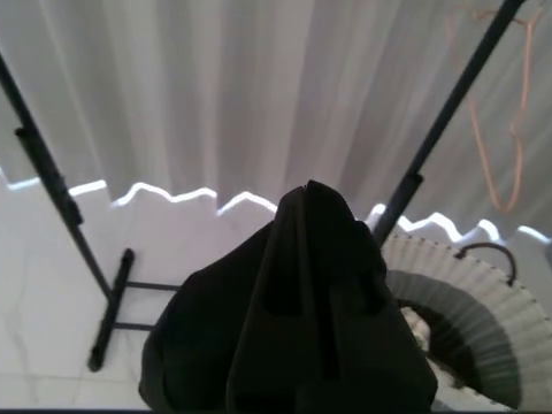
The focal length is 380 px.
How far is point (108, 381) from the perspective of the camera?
1095mm

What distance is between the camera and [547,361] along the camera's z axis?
2.809 feet

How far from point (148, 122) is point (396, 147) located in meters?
0.894

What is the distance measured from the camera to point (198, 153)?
1.430 meters

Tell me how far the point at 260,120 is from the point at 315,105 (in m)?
0.194

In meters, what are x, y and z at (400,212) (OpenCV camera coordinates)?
(0.260, 0.011, 0.779)

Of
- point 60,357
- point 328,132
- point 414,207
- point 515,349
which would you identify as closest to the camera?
point 515,349

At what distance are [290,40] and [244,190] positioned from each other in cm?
68.0

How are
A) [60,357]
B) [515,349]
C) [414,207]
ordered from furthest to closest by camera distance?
[414,207], [60,357], [515,349]

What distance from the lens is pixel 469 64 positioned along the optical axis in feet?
1.792

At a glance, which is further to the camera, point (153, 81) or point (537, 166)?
point (537, 166)

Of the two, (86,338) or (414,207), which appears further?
(414,207)

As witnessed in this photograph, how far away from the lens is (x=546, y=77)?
1086 mm

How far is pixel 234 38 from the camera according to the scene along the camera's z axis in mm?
1038

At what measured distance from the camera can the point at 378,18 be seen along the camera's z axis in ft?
3.247

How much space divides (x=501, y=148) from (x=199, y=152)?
1.098m

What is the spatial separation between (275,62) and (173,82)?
1.084ft

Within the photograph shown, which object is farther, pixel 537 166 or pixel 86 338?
pixel 537 166

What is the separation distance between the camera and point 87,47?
3.430 ft

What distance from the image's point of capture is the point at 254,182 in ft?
5.084

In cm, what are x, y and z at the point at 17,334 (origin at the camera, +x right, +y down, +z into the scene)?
(-78.8, 38.8, 113.1)

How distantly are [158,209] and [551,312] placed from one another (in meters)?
1.588

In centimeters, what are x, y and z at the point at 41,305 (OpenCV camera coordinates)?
(-75.0, 31.6, 119.1)
